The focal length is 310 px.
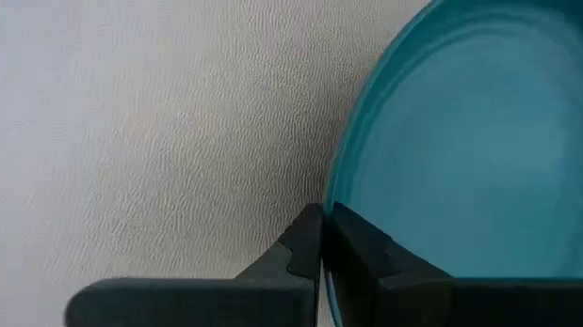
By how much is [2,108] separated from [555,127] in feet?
0.76

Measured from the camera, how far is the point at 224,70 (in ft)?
0.47

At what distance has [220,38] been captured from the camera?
5.60 inches

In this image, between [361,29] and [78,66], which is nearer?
[78,66]

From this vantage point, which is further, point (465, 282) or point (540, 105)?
point (540, 105)

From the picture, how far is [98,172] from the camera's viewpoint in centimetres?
12.5

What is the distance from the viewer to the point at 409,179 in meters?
0.12

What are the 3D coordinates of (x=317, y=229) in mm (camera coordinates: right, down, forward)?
(7, 18, 80)

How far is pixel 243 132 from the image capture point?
145 mm

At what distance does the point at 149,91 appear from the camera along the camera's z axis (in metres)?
0.13

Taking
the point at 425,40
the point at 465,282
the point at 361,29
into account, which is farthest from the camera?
the point at 361,29

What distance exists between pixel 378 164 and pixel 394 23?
0.10 meters

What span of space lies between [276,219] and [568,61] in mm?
151

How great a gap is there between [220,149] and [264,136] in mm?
22

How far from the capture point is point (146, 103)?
131 millimetres

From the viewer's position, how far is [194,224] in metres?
0.14

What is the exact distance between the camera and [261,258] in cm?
6.5

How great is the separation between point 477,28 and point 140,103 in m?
0.14

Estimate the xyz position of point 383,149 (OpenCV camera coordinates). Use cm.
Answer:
(3.6, -0.5, 12.0)

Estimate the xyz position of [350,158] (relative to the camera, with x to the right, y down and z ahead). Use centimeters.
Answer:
(2.2, -0.2, 11.5)

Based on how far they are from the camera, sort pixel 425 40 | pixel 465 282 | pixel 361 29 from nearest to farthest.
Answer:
pixel 465 282 → pixel 425 40 → pixel 361 29

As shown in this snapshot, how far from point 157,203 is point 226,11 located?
3.69 inches
